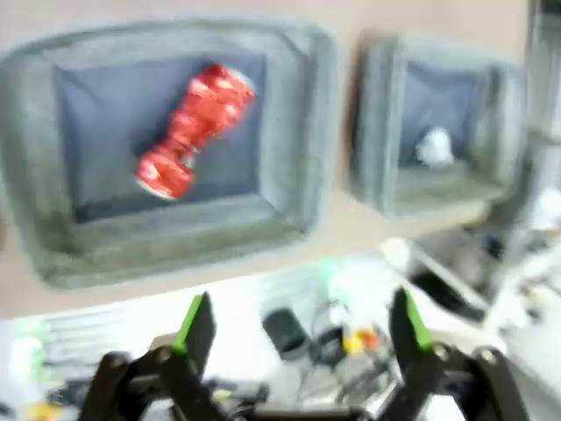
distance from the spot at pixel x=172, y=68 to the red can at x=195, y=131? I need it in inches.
2.6 in.

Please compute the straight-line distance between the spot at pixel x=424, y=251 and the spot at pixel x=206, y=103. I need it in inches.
87.3 in.

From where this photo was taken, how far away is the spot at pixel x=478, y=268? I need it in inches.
109.5 in.

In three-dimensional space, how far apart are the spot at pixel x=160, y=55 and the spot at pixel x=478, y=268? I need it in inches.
131.6 in.

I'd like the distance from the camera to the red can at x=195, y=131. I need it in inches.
10.3 in.

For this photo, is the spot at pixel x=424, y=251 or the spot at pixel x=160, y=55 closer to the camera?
The spot at pixel x=160, y=55.

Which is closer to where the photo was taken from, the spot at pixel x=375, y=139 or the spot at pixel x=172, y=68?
The spot at pixel x=172, y=68.

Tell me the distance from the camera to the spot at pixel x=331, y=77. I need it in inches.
10.1 in.

